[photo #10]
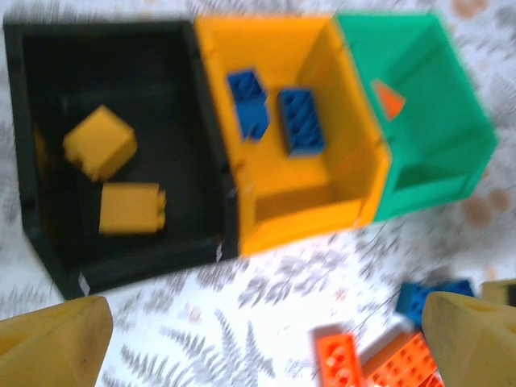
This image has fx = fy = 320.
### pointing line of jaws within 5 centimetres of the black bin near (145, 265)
No

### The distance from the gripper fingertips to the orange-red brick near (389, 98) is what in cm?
The gap is 28.7 centimetres.

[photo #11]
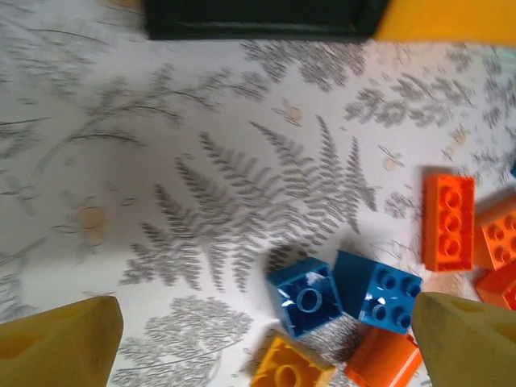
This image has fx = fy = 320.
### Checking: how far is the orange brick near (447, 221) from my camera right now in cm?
21.2 centimetres or so.

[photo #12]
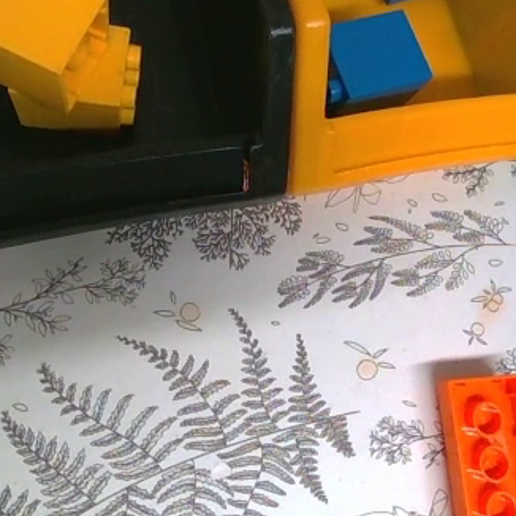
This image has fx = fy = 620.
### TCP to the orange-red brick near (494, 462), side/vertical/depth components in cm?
Go 9.2 centimetres to the right, 12.1 centimetres down and 9.9 centimetres forward.

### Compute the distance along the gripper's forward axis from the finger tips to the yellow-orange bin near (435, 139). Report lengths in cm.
It's 15.1 centimetres.

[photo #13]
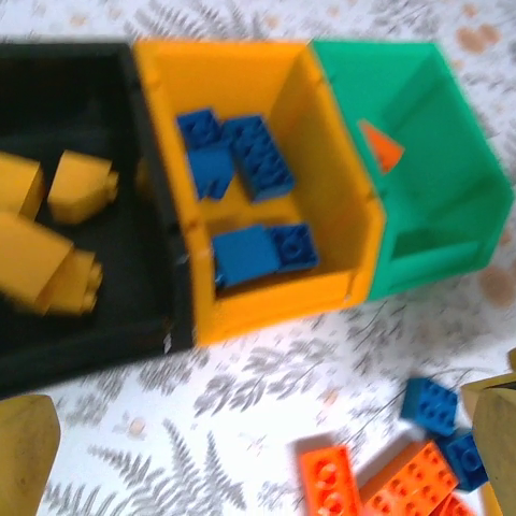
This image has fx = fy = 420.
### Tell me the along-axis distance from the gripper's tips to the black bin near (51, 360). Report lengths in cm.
Estimated 9.6 centimetres.

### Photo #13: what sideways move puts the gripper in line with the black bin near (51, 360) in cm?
My estimate is 10.6 centimetres to the left.

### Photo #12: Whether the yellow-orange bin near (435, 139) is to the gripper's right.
Yes

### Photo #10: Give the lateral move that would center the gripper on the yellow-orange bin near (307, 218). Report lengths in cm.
3.4 centimetres to the right, roughly.

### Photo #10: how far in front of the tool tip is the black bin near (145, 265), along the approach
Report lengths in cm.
Roughly 10.1 centimetres.

